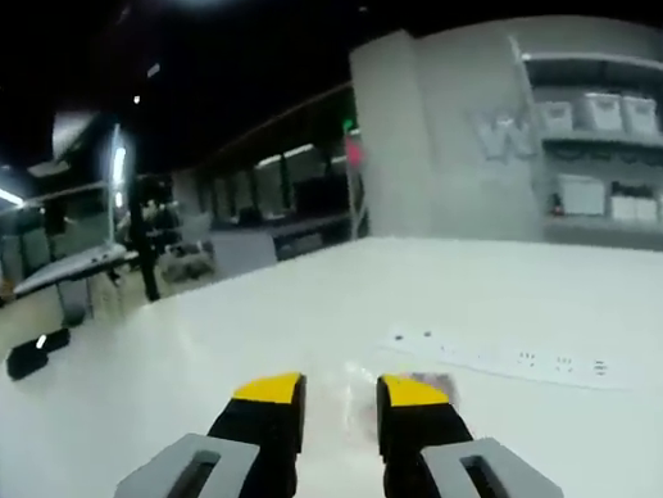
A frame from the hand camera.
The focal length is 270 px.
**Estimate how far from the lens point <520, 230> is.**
About 2.32 m

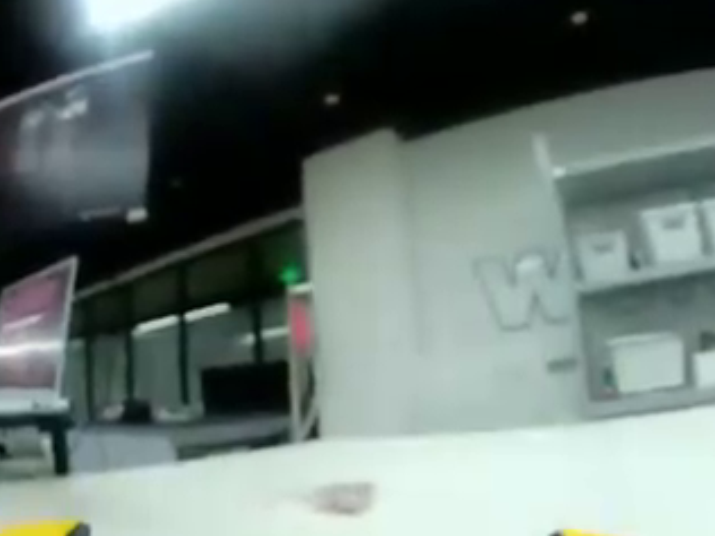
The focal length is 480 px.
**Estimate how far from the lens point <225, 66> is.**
About 3.01 m

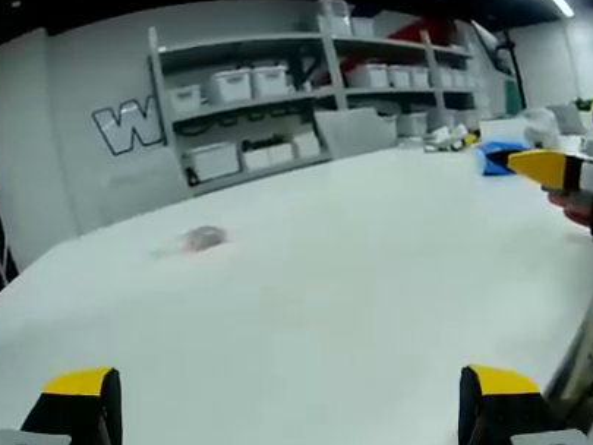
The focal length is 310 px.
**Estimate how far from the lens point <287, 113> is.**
About 3.68 m

